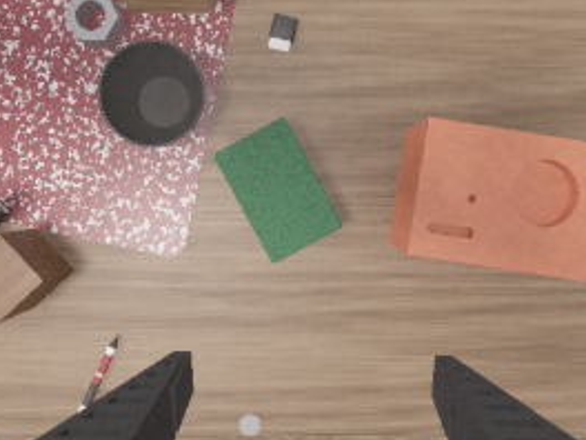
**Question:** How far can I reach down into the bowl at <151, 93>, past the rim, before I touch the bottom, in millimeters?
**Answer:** 32 millimeters

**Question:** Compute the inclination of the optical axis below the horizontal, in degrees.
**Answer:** 86°

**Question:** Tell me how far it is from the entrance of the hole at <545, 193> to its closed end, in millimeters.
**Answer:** 12 millimeters

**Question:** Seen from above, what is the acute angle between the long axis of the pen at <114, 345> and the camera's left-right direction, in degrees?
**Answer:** 65°

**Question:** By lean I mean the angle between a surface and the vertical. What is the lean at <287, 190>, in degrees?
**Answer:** 90°

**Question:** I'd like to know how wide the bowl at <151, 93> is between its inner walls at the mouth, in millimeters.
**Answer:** 79 millimeters

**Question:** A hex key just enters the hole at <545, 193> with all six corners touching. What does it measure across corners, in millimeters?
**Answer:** 47 millimeters

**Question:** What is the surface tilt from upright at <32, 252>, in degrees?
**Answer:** 1°

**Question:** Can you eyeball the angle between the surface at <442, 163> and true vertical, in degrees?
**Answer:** 90°

